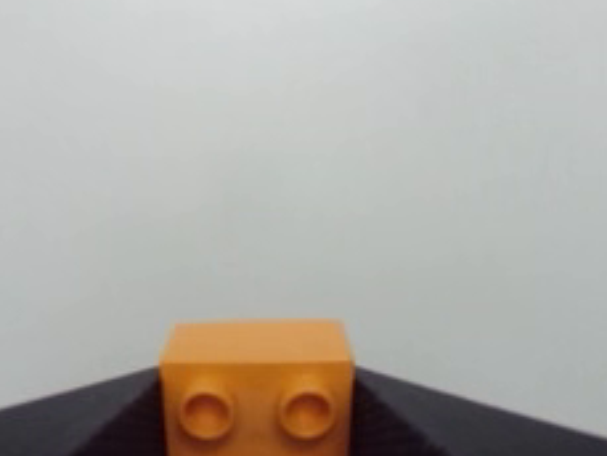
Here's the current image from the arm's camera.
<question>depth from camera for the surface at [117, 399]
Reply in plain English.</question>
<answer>Around 3.1 in.</answer>
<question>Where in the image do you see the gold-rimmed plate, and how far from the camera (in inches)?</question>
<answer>I can't see the gold-rimmed plate here.</answer>
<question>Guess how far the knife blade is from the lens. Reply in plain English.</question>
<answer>I can't tell, because I don't see any knife blade.</answer>
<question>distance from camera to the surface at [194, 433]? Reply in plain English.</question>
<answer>The camera is 3.7 in from the surface at [194, 433].</answer>
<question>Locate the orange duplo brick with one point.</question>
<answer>[258, 414]</answer>
